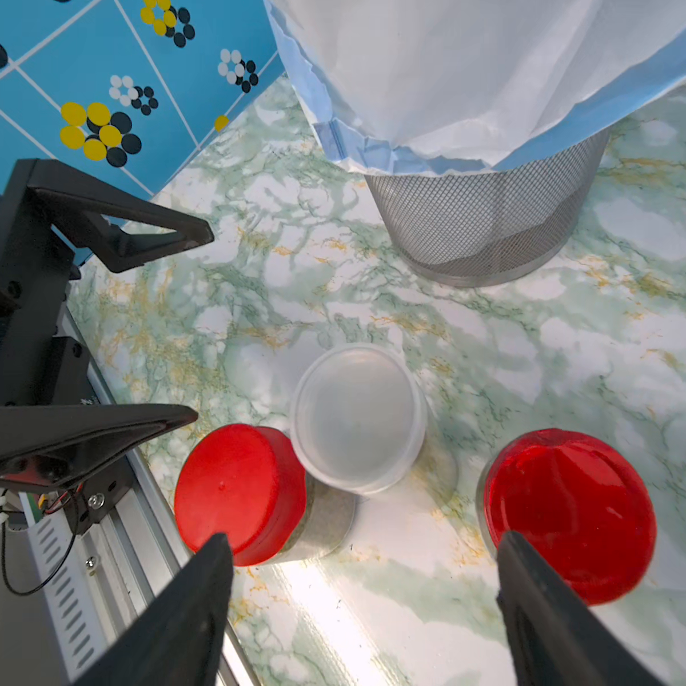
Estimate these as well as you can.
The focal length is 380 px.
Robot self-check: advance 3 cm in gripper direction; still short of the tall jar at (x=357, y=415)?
Yes

